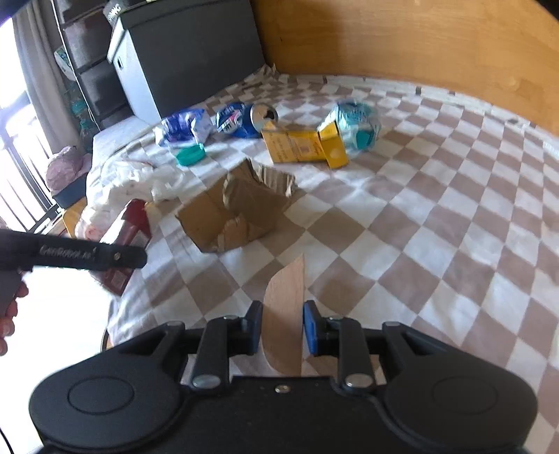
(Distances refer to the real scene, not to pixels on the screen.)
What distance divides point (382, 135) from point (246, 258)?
10.16 inches

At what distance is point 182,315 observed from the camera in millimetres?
191

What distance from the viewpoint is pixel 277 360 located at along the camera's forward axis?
4.65 inches

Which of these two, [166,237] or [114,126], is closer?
[166,237]

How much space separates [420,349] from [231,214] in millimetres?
185

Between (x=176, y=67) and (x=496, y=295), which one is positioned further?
(x=176, y=67)

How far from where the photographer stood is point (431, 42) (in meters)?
0.303

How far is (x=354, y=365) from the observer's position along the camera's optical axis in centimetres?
6.3

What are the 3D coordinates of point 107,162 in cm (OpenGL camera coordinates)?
(-41.4, 18.5, -47.9)

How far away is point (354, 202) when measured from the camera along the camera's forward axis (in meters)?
0.243

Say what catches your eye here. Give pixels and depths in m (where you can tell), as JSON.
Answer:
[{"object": "wooden headboard", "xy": [401, 45], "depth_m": 0.352}, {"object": "curtain", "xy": [31, 70]}, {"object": "brown-and-white checkered blanket", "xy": [437, 216], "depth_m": 0.211}]

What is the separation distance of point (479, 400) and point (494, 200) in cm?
25.7

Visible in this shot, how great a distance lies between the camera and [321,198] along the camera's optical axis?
25.6cm

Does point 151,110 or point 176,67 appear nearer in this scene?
point 176,67

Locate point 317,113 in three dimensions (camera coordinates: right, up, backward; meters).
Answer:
(0.055, 0.227, -0.418)

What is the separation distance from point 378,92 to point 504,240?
0.401 meters

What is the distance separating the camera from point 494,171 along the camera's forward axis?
236 mm

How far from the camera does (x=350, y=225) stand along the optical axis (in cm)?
22.4
